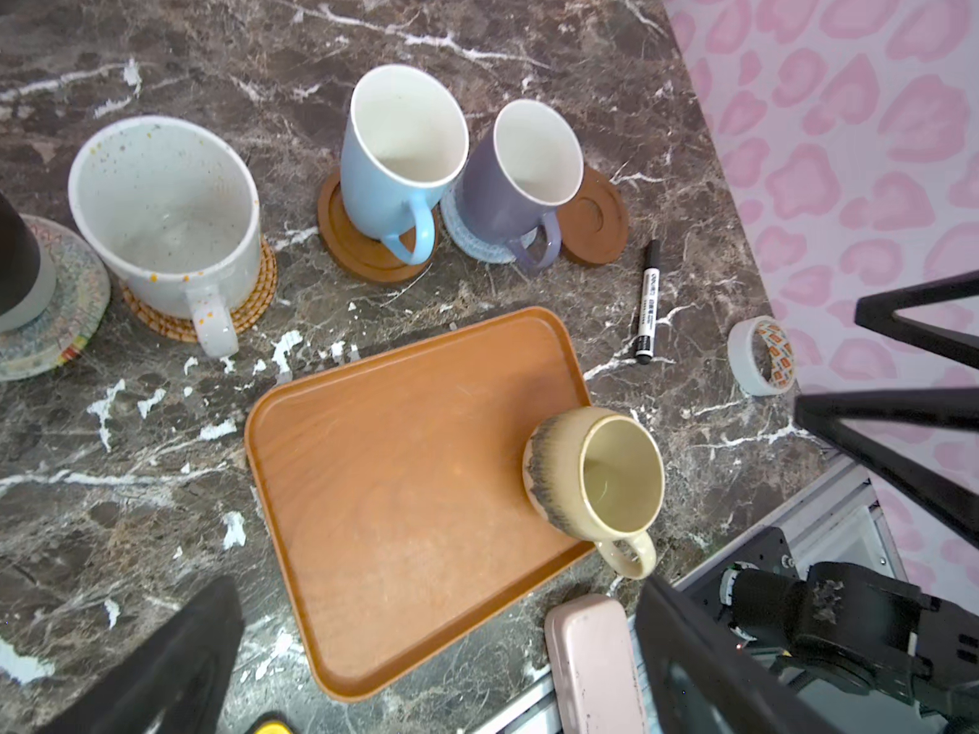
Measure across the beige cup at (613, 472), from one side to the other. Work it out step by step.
Real span ≈ 9.9 cm
Edge pixels: (568, 534), (645, 430)
Apparent span = sqrt((645 - 568)^2 + (534 - 430)^2) = 129 px
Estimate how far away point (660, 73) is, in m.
0.568
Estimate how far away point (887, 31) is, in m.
0.474
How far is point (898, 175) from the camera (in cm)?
49.3
